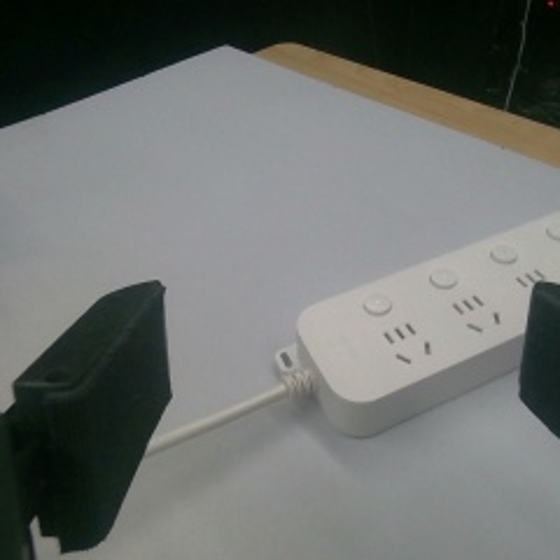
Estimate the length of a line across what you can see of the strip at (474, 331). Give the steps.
Physical size ≈ 6.9 cm
Endpoints: (439, 257), (495, 376)
Size in pixels = √((495 - 439)² + (376 - 257)²) = 132 px
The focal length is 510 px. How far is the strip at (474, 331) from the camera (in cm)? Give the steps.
Depth = focal length · physical size / size in pixels = 510 · 6.9 / 132 = 26.7 cm
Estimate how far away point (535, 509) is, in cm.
21.7
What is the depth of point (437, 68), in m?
1.505
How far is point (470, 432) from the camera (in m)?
0.244
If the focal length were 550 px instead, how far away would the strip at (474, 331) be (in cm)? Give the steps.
Depth = focal length · physical size / size in pixels = 550 · 6.9 / 132 = 28.8 cm
